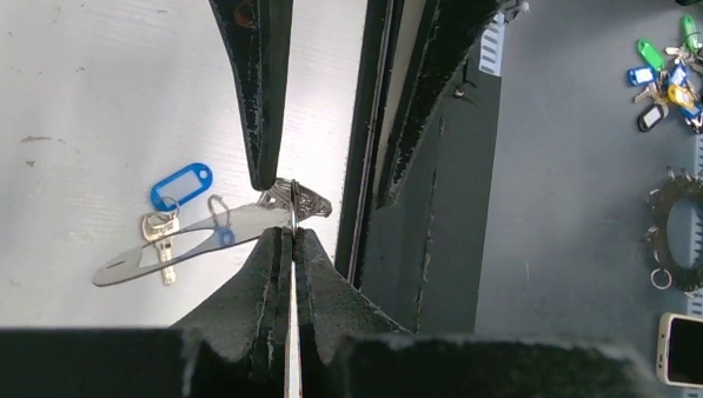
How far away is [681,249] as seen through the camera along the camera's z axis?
65.5 cm

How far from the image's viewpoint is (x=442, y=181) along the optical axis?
0.481 metres

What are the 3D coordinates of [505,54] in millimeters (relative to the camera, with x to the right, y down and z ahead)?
(154, -146, 528)

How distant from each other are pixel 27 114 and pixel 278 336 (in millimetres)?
320

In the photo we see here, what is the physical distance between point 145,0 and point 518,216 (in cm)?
39.5

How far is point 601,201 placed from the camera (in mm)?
591

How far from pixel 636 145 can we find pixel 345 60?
390 millimetres

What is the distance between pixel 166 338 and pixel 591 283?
24.13 inches

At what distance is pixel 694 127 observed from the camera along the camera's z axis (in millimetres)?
680

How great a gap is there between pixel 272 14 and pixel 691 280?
708 mm

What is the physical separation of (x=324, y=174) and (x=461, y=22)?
318 mm

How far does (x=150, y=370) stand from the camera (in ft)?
0.102

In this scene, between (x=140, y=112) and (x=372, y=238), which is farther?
(x=372, y=238)

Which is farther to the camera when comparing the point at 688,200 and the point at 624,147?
the point at 688,200

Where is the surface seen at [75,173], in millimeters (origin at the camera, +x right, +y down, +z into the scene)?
(-187, -17, 328)

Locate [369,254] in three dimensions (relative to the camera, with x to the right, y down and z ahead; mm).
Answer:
(14, 47, 441)

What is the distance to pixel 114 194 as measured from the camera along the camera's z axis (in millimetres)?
340

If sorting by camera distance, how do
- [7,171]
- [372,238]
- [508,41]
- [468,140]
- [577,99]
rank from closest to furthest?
[7,171] → [372,238] → [468,140] → [508,41] → [577,99]

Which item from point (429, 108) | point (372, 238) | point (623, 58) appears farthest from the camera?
point (623, 58)

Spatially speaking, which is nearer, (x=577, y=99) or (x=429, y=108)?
(x=429, y=108)

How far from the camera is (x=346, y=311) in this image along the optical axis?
0.283ft

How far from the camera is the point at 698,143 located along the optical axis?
27.03 inches

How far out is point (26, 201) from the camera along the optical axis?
1.027 feet
